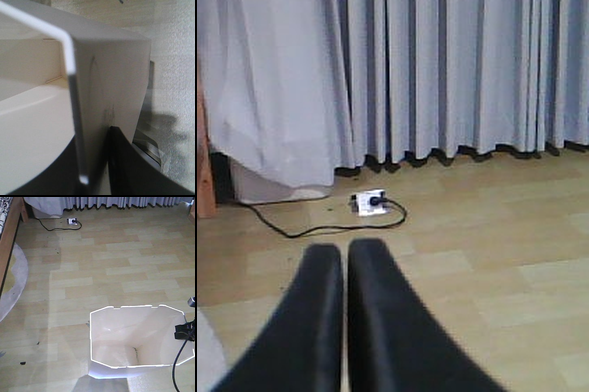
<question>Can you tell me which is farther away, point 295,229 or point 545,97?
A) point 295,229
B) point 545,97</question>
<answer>B</answer>
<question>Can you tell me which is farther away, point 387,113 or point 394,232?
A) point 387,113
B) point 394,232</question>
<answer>A</answer>
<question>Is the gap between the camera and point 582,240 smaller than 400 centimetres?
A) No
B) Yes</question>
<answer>B</answer>
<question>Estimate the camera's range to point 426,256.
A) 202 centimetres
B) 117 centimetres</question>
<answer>A</answer>
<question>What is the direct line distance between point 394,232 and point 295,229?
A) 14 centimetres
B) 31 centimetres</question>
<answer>B</answer>
